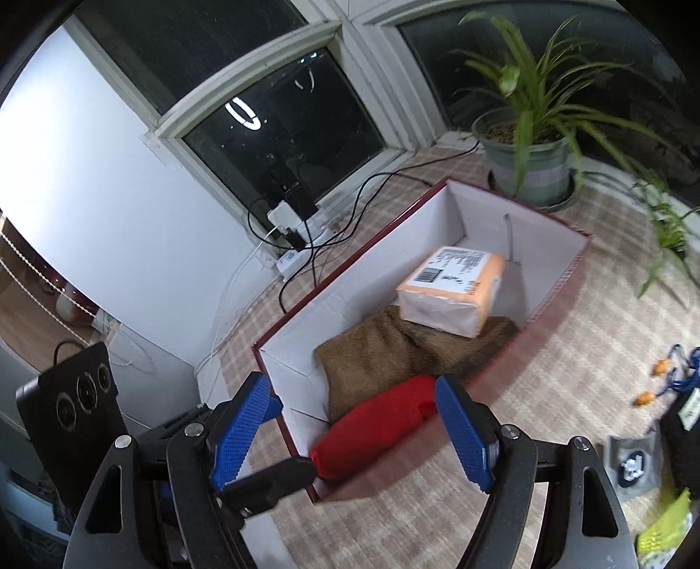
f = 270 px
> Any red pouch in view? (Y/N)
Y.
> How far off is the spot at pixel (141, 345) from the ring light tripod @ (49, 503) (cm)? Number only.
Not visible.
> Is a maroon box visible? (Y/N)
Y.
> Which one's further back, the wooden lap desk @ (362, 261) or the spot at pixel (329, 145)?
Not in the image.
